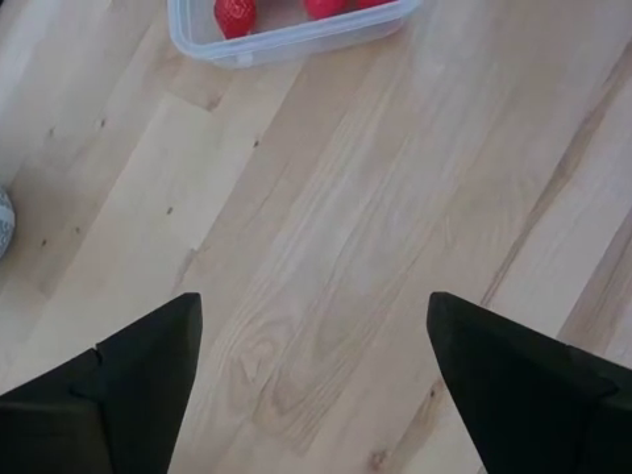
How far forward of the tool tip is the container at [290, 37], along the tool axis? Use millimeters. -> 208
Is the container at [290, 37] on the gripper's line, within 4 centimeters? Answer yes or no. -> No
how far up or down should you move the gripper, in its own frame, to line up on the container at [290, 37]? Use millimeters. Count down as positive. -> -86
